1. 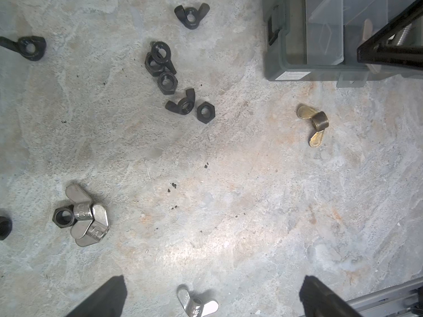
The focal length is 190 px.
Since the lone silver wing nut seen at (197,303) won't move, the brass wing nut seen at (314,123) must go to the left in the image to meet it.
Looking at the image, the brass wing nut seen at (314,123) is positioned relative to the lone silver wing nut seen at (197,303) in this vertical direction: up.
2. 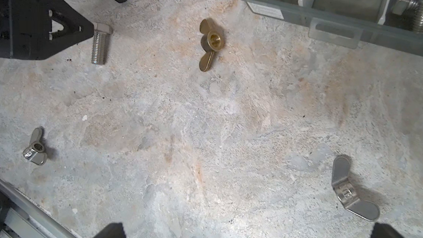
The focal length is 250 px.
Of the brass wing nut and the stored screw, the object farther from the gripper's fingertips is the stored screw.
